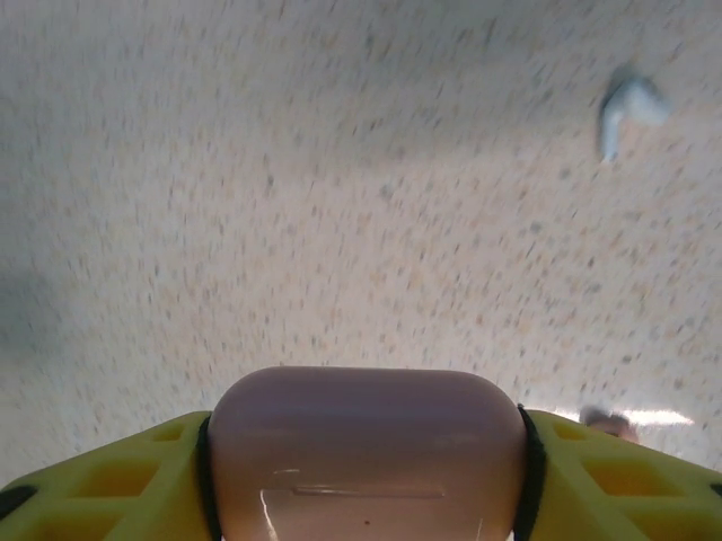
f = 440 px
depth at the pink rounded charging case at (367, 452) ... 74 mm
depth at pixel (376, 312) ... 233 mm
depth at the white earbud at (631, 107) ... 175 mm
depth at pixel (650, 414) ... 204 mm
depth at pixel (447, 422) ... 76 mm
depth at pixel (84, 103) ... 261 mm
